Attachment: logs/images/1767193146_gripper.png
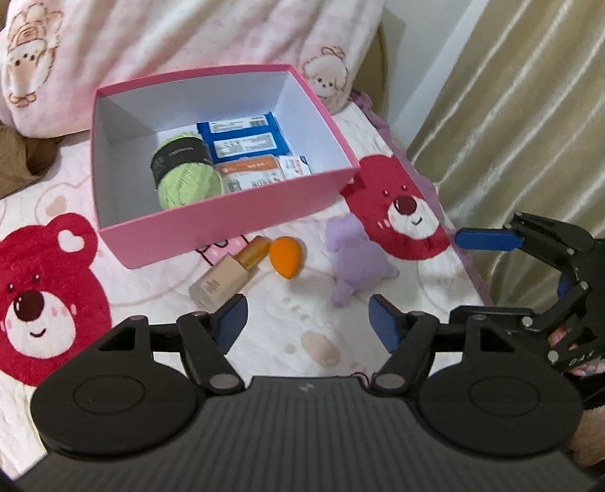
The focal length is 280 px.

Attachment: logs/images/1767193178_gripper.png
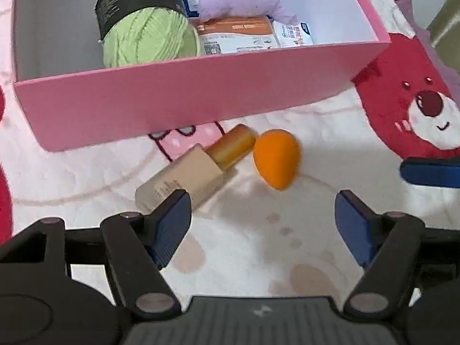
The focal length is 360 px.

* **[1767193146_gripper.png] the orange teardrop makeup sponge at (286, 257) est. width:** 44 mm
